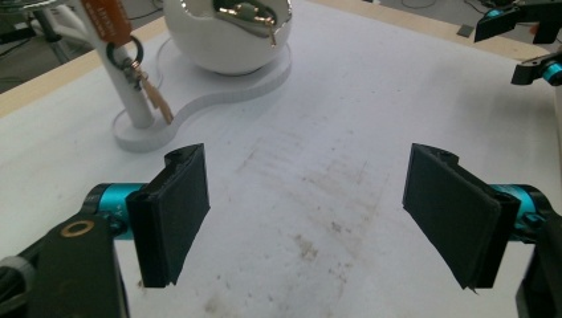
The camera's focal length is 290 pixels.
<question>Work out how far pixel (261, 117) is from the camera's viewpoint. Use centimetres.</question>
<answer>It's roughly 30.9 centimetres from the lens.</answer>
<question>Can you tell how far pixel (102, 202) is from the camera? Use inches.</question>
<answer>3.1 inches, roughly.</answer>
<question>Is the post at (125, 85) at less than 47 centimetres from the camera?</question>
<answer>Yep</answer>
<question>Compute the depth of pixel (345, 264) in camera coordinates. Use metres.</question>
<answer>0.209 metres, roughly.</answer>
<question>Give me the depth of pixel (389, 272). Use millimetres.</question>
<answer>Around 207 millimetres.</answer>
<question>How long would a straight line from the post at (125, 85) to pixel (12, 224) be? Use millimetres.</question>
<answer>It comes to 135 millimetres.</answer>
